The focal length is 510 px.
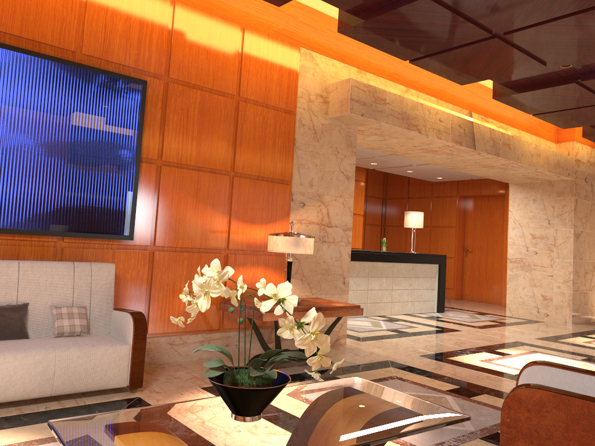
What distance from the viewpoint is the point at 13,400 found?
334 centimetres

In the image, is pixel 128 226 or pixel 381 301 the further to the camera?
pixel 381 301

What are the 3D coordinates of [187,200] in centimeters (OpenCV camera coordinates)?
(-106, -2, 498)

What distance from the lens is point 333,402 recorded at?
2.31m

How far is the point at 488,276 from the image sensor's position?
12.8 meters

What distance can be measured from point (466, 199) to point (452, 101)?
614cm

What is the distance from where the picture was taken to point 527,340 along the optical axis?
745cm

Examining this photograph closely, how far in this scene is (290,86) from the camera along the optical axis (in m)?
5.83

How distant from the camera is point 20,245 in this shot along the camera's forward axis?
160 inches

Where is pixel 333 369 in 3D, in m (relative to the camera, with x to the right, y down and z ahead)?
(0.13, 0.60, 1.85)

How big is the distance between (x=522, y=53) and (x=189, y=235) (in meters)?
3.84

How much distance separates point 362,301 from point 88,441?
24.4ft

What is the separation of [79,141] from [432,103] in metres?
5.15

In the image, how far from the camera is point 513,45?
5.17 m

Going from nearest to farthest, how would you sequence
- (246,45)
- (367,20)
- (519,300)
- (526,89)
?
1. (367,20)
2. (246,45)
3. (526,89)
4. (519,300)

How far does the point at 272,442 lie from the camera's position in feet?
5.91

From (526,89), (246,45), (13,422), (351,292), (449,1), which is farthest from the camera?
(351,292)

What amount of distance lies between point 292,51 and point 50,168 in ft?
9.70

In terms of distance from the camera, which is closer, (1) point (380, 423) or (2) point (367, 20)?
(1) point (380, 423)

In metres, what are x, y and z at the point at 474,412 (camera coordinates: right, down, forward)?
(1.34, 1.59, 3.91)

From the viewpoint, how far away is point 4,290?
3.70 metres

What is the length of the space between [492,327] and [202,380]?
5.88m
